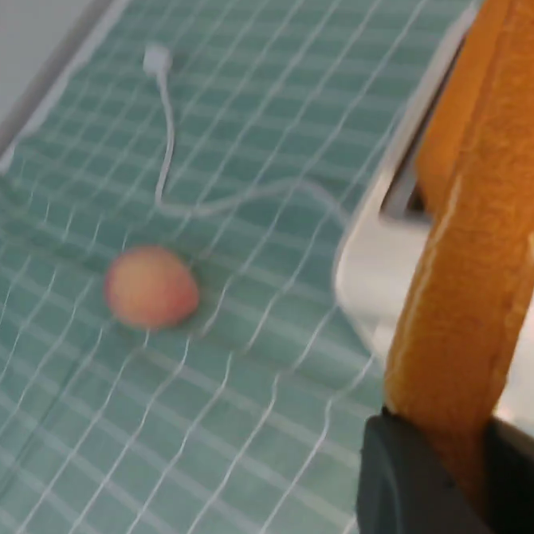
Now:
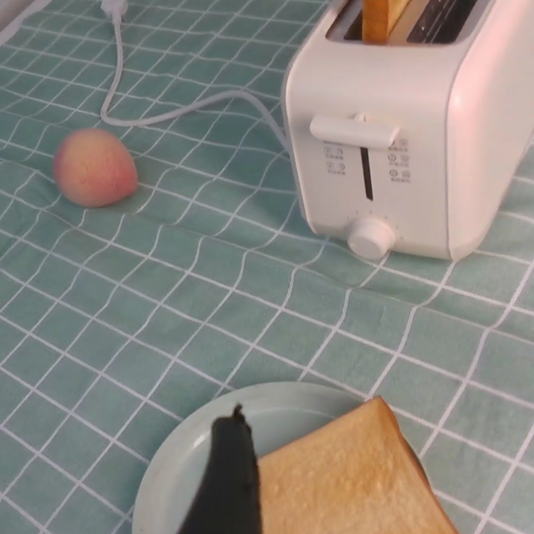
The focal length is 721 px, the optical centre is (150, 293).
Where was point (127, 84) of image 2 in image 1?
[181, 156]
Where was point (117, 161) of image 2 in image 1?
[171, 285]
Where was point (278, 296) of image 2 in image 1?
hidden
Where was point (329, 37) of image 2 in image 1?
[385, 209]
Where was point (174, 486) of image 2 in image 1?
out of view
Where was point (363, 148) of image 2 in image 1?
hidden
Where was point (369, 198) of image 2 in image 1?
hidden
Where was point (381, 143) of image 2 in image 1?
hidden
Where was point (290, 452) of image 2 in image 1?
out of view
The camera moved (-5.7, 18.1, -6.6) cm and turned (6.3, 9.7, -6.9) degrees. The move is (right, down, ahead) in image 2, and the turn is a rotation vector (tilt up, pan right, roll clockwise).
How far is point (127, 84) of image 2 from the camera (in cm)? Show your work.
In image 1: (181, 156)
Lens distortion: small
Without the rotation = (181, 156) rotated by (-6.3, -9.7, 6.9) degrees = (70, 234)
Shift in y = 234 - 84 = 150 px
Pixels from centre = 234 - 293 = -59 px
Depth = (focal length * move down - pixels from centre * move ahead) / shift = (721 * 18.1 - (-59) * (-6.6)) / 150 = (13050.1 - 389.4) / 150 = 12660.7 / 150 = 84.4 cm
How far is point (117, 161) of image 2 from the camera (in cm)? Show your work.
In image 1: (171, 285)
Lens distortion: small
Without the rotation = (171, 285) rotated by (-6.3, -9.7, 6.9) degrees = (44, 360)
Shift in y = 360 - 161 = 199 px
Pixels from centre = 360 - 293 = 67 px
Depth = (focal length * move down - pixels from centre * move ahead) / shift = (721 * 18.1 - 67 * (-6.6)) / 199 = (13050.1 - (-442.2)) / 199 = 13492.3 / 199 = 67.8 cm
